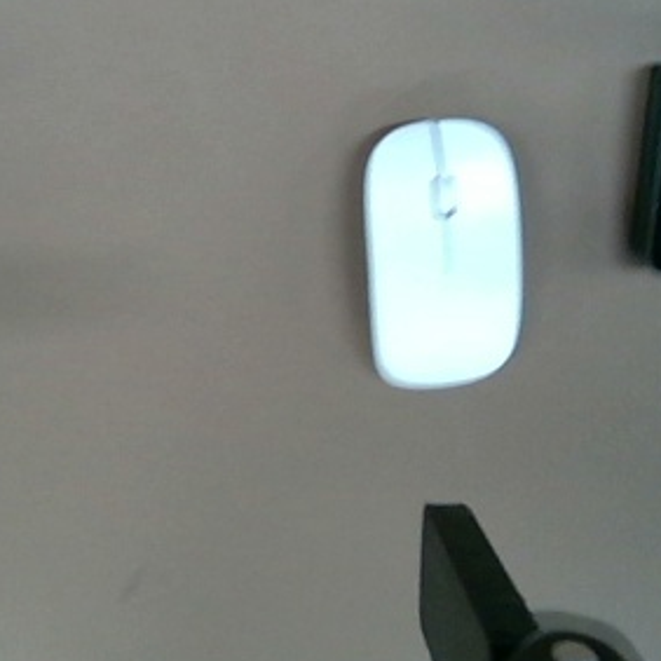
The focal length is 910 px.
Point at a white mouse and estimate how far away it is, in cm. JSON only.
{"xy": [441, 176], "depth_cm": 34.0}
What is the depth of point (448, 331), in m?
0.355
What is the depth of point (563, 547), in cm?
41.1
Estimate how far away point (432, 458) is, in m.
0.399
